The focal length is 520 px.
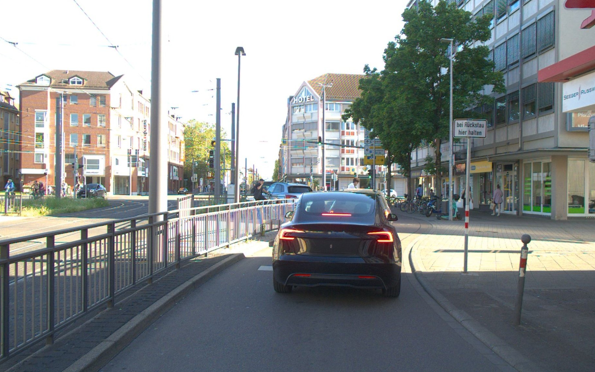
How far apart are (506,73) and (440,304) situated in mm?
27768

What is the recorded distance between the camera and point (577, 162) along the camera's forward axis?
29.3 m

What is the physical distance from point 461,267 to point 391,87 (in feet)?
83.5

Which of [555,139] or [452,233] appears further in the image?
[555,139]

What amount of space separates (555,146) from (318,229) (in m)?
22.7

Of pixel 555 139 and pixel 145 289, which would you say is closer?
pixel 145 289

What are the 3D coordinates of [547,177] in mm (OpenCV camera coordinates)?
(12690, -410, 26487)

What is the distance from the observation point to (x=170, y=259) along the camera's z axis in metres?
8.23

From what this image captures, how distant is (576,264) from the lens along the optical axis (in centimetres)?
1044

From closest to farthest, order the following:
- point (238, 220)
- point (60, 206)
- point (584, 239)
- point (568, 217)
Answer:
1. point (238, 220)
2. point (584, 239)
3. point (568, 217)
4. point (60, 206)

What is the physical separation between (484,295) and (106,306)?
16.4ft

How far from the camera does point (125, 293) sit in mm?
6322

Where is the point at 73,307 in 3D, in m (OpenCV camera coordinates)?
(-2.16, 1.11, 5.07)

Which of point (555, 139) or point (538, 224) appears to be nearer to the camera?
point (538, 224)

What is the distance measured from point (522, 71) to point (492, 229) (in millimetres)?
13272

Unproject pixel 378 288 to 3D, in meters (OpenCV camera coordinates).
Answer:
(1.08, 1.29, 6.93)

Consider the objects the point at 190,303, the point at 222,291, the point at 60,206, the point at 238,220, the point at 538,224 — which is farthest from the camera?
the point at 60,206

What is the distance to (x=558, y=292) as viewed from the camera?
7.54 m

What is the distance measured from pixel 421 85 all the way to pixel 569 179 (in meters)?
10.1

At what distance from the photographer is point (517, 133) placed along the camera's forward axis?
29.7 m

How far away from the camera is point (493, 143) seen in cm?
3308

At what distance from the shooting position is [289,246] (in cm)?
694

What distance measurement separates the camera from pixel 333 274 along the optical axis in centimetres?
677
